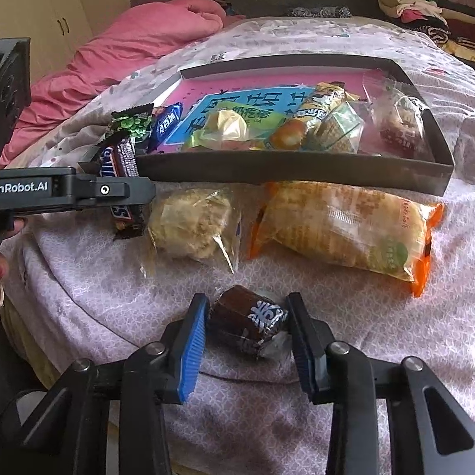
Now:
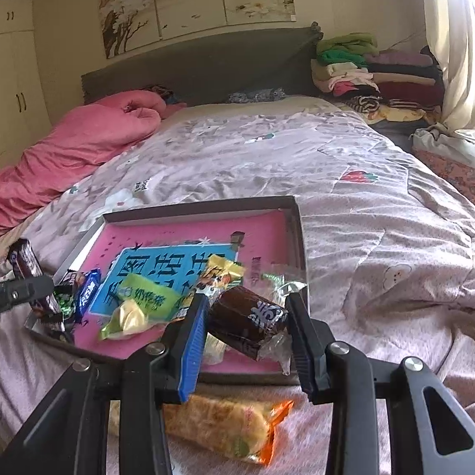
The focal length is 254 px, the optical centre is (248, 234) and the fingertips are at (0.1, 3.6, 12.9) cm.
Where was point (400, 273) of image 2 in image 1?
out of view
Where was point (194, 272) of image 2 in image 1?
[296, 103]
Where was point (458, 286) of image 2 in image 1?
out of view
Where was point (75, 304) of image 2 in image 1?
[152, 128]
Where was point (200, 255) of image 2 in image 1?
[300, 93]
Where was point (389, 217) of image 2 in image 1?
out of view
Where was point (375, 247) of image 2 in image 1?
[473, 114]
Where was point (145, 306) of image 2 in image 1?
[247, 117]
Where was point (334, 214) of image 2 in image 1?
[428, 86]
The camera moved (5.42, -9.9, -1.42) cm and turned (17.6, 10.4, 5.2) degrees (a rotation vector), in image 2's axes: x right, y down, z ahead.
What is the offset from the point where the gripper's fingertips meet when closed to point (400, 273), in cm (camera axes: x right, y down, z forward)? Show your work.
In image 1: out of view, so can't triangulate
Depth ≈ 20.6 cm
Right of the camera ≈ 14.3 cm
Down from the camera ≈ 3.7 cm
From the fingertips = (right, down, depth) - fingertips = (14.3, 3.7, 20.6) - (0.1, 3.6, 12.9) = (14.2, 0.1, 7.7) cm
Would the fingertips close on that exact spot? no
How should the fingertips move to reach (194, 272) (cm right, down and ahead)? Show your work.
In image 1: (296, 103)
Lens distortion: too large to triangulate
Depth ≈ 27.5 cm
Right of the camera ≈ -6.0 cm
Down from the camera ≈ 4.2 cm
From the fingertips = (right, down, depth) - fingertips = (-6.0, 4.2, 27.5) - (0.1, 3.6, 12.9) = (-6.1, 0.6, 14.6) cm
Would the fingertips close on that exact spot? no
